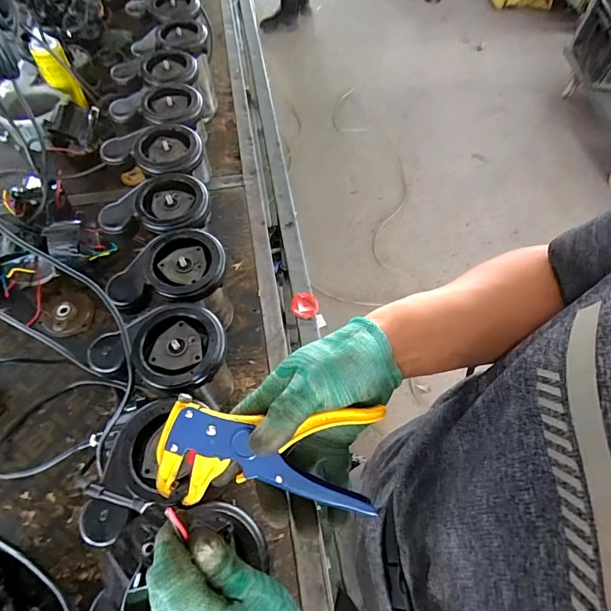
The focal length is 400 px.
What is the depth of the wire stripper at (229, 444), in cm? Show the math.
Endpoints: (155, 487), (370, 500)
Real size ≈ 16.5 cm
Apparent size = √((370 - 155)² + (500 - 487)²) = 215 px
Depth = focal length · real size / apparent size = 400 · 16.5 / 215 = 30.7 cm
